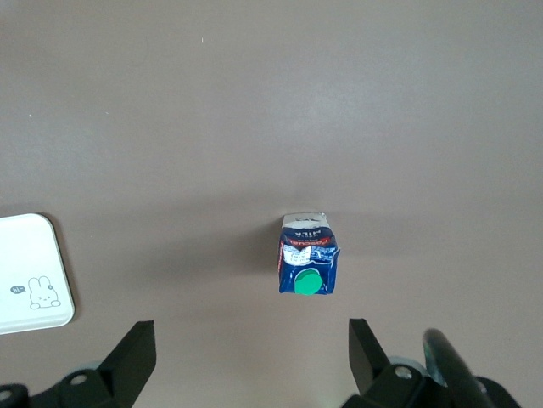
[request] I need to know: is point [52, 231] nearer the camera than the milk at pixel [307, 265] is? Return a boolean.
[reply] False
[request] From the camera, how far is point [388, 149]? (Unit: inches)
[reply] 21.8 in
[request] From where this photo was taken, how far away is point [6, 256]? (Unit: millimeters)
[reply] 601 mm
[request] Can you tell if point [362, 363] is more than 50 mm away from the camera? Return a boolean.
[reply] True
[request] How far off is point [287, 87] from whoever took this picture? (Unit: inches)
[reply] 21.2 in
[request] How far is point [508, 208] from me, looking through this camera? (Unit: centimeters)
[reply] 56.8 cm
